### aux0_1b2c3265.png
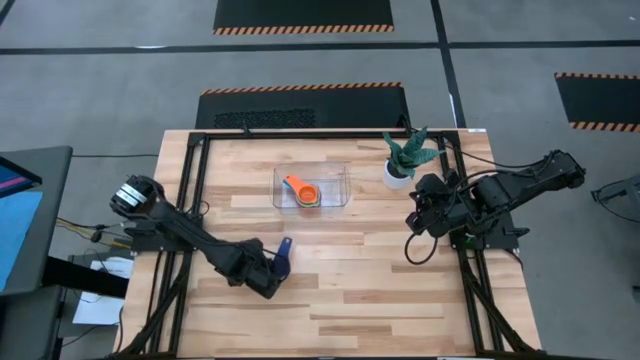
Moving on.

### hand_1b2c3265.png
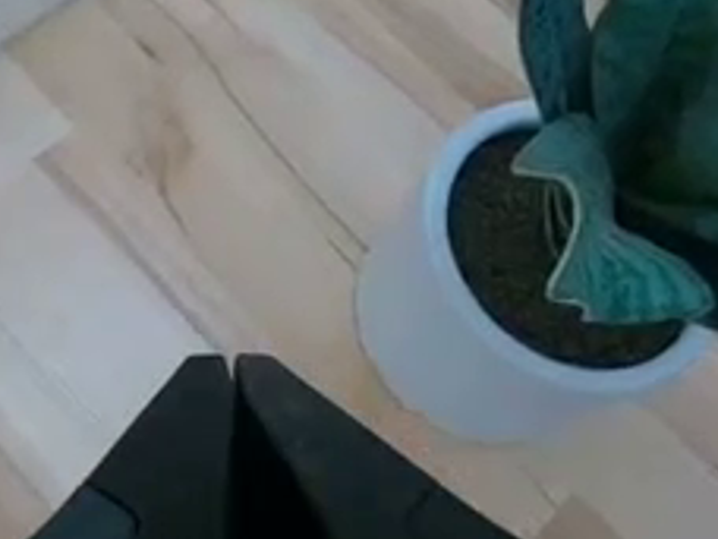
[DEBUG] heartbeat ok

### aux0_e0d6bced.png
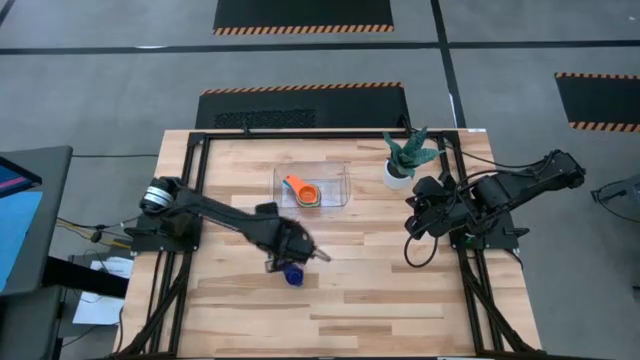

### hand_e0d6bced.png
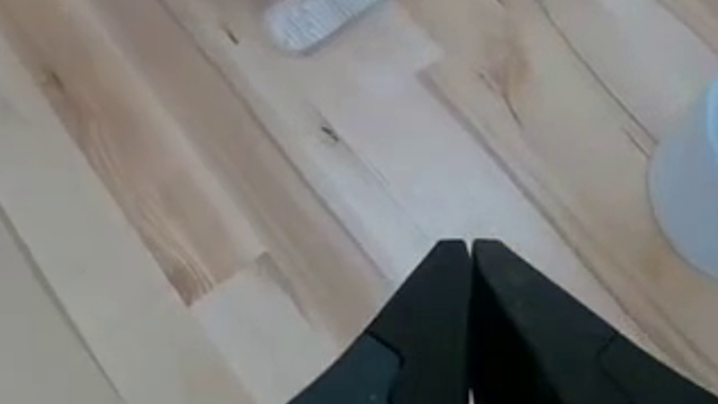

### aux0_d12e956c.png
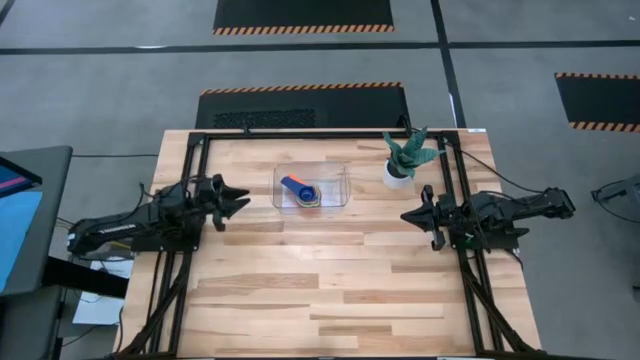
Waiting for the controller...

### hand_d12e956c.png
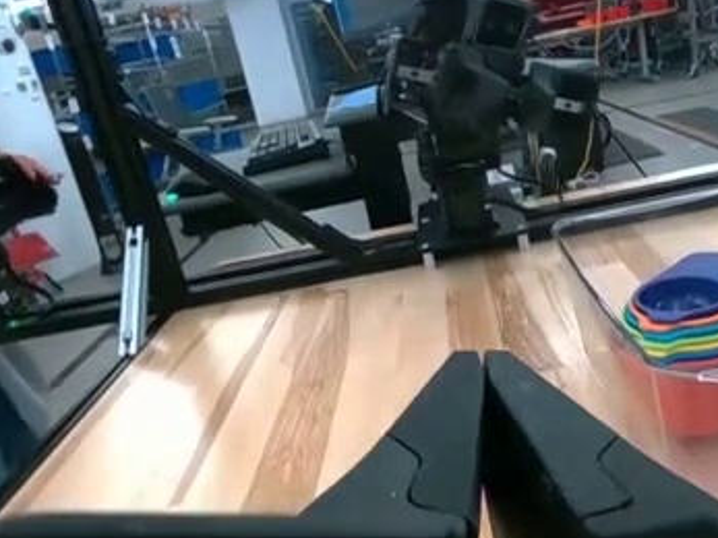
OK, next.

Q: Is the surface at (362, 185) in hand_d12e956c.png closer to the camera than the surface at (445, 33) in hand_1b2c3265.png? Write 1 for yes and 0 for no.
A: 0
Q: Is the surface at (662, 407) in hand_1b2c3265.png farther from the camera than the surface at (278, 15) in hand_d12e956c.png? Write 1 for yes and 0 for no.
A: 0
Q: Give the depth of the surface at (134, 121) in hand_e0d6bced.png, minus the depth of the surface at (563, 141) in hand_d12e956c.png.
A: -20.6 cm
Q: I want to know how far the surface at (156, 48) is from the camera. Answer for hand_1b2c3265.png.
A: 39.8 cm
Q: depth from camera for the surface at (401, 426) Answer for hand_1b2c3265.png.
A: 37.0 cm
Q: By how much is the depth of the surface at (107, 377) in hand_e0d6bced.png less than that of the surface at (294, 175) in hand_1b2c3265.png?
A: 5.7 cm
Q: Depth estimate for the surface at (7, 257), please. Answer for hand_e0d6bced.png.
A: 35.6 cm
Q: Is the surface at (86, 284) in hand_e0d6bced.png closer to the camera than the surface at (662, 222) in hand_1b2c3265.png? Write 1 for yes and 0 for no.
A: 0
